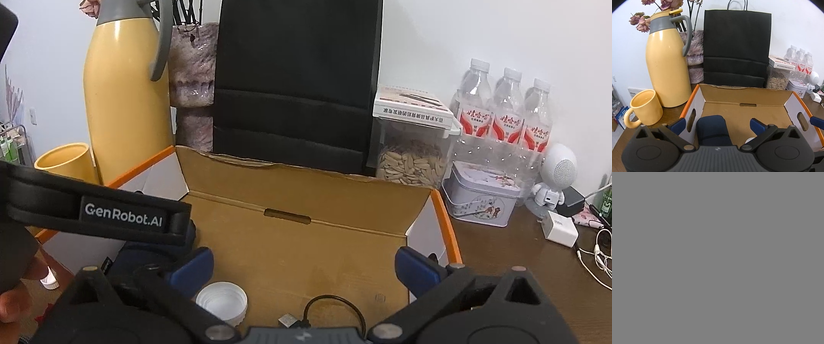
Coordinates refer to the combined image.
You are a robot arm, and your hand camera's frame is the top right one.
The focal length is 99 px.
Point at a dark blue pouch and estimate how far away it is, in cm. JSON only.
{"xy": [713, 130], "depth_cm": 20.6}
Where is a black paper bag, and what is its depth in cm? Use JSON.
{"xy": [736, 49], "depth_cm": 33.0}
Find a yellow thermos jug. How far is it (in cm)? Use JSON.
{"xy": [667, 63], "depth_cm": 23.9}
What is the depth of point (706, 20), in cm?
28.4
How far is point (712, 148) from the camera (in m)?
0.059
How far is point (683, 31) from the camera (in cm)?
33.4
